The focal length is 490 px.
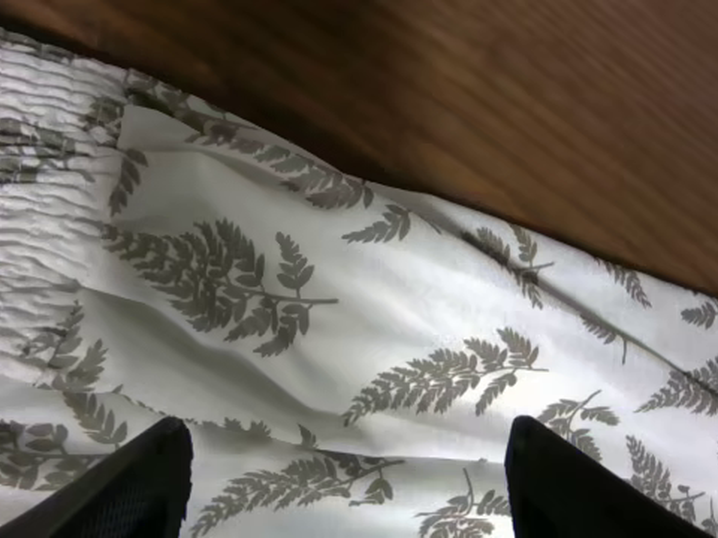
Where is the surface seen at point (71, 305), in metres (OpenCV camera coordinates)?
(-0.105, 0.013, 0.172)

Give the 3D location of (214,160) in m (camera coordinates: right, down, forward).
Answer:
(-0.055, -0.041, 0.182)

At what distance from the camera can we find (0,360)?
0.540ft

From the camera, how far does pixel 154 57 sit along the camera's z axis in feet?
0.58

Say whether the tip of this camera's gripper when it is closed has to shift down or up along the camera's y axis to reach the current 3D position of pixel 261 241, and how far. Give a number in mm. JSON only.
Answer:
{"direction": "up", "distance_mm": 45}

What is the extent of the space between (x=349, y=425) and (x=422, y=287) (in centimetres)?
6.8

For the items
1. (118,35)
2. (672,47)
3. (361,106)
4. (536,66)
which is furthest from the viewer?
(672,47)

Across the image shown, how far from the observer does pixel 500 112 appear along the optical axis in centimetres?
23.4

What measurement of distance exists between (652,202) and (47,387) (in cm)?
30.9

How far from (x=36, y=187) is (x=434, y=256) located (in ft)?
0.52

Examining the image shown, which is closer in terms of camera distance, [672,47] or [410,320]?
[410,320]

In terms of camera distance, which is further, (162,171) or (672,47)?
(672,47)

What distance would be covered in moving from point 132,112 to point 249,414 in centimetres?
12.5

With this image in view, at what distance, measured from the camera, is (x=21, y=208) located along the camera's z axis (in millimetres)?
165

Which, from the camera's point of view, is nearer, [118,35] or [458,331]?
[118,35]

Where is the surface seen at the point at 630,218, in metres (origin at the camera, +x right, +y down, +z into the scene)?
(0.150, -0.028, 0.274)

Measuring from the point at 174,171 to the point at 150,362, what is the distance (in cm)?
7.3

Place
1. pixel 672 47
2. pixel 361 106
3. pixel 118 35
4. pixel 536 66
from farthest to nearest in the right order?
pixel 672 47, pixel 536 66, pixel 361 106, pixel 118 35

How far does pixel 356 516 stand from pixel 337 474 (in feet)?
0.07

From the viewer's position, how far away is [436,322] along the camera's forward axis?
22.2cm

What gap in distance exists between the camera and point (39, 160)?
166 mm

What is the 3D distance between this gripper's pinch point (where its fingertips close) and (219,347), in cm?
10.7

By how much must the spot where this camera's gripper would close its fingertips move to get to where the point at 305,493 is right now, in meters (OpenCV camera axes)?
(-0.018, 0.062, 0.111)

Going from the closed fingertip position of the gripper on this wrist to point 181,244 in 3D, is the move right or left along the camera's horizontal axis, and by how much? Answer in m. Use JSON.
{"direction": "left", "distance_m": 0.063}

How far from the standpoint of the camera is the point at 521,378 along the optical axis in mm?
243

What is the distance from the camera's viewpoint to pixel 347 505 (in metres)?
0.21

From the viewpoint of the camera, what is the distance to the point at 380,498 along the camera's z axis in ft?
0.72
